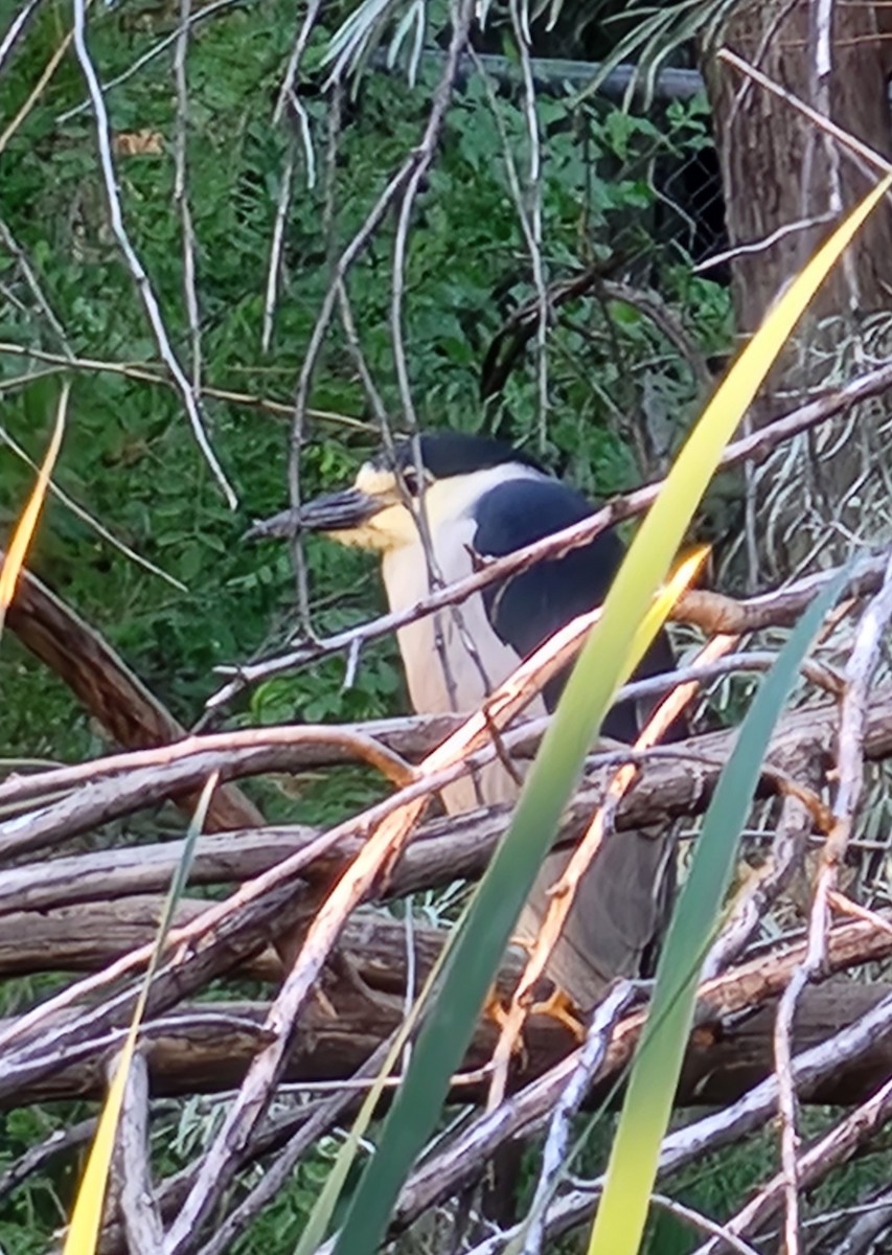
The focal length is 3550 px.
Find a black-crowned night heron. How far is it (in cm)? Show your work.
Pixel: (495, 642)
Endpoints: (419, 441), (635, 974)
Span in the image = sqrt((635 - 419)^2 + (974 - 441)^2) = 575 px
Physical span ≈ 37.0 cm
Distance = focal length * physical span / span in the image = 3550 * 37.0 / 575 = 228.4 cm
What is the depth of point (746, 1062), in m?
1.91
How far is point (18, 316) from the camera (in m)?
2.27
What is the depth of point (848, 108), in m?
2.48
